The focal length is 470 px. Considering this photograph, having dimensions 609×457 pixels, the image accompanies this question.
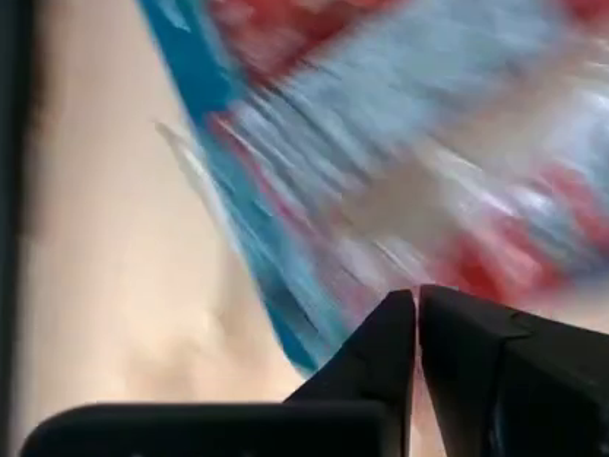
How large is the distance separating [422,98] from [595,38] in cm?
5.8

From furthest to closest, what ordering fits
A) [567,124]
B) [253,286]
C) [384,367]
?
[253,286], [567,124], [384,367]

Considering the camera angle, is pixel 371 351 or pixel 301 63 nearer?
pixel 371 351

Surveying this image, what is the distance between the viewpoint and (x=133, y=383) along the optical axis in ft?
0.807

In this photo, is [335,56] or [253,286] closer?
[335,56]

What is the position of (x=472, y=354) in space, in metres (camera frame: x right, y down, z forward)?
(0.024, 0.018, 0.065)

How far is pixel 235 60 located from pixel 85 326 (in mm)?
158

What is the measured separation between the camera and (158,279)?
23.7cm

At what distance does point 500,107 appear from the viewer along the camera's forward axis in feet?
0.478

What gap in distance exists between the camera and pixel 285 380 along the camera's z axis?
0.742 feet

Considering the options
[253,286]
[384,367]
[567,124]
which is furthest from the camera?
[253,286]

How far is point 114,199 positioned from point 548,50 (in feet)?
0.650

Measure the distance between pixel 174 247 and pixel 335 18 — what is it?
13.0cm

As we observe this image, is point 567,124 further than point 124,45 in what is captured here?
No

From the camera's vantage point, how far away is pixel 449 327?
76 millimetres

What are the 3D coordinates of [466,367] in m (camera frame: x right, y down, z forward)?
(0.022, 0.019, 0.061)

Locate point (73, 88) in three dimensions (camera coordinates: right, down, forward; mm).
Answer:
(-108, -66, 239)

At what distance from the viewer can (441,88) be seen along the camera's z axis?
150 mm

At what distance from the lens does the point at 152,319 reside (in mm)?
240

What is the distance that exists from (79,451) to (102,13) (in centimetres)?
23.8

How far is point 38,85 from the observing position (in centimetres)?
24.3

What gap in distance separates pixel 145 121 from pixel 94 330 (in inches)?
4.17

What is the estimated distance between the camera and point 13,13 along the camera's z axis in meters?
0.238
